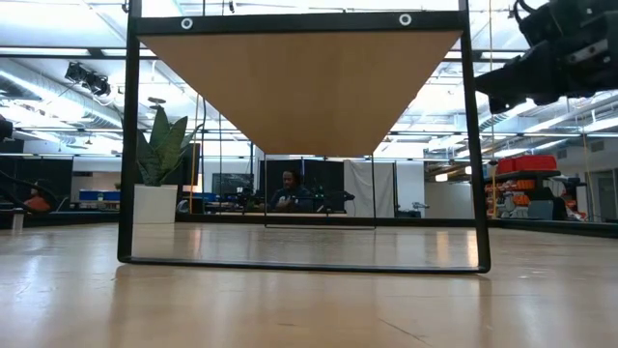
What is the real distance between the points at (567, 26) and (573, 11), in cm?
1.7
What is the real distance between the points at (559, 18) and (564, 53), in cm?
4.5
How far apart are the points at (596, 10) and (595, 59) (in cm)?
6.7
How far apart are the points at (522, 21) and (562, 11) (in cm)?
4.6
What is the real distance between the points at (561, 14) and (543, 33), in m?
0.03
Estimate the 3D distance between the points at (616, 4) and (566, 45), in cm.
8.8
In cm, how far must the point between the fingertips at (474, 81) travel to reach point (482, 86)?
1.1
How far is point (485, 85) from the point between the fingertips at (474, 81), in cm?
1.3
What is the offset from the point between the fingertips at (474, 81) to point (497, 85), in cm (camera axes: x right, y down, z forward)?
2.2, 0.7, -0.9
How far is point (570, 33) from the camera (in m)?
0.35
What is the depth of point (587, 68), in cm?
35.0
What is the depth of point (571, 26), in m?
0.35
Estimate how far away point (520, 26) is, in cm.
39.8
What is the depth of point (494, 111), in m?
0.45
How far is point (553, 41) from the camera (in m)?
0.37
